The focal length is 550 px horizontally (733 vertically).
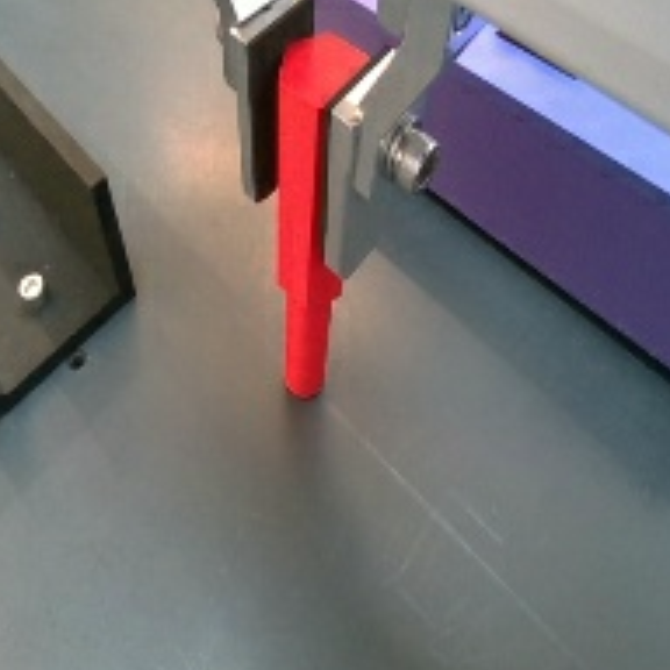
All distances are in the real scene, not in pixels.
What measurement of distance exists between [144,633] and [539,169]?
7.10 inches

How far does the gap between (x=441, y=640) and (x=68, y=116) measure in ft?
0.811

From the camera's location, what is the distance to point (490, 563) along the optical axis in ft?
0.583

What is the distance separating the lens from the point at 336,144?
12.3 cm

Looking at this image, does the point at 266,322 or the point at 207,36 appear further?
the point at 207,36

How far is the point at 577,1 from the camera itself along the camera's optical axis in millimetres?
63

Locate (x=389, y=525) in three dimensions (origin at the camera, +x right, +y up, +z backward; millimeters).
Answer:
(17, -46, -181)

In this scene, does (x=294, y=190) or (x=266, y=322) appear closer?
(x=294, y=190)

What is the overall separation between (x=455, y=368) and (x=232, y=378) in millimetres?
84

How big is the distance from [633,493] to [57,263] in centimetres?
22.4

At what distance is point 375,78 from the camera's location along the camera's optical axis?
123mm

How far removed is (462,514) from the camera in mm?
185

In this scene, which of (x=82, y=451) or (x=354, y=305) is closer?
(x=82, y=451)

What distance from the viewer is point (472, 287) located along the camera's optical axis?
22.8 centimetres

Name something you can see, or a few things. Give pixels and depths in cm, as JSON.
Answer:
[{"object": "purple slab", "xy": [598, 186], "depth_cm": 19.5}, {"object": "thin bright red upright peg", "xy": [301, 256], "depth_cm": 15.6}]

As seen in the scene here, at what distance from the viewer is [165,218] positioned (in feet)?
0.776

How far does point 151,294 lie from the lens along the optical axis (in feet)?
0.712

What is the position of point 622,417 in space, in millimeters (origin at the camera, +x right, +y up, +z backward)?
(103, -22, -205)
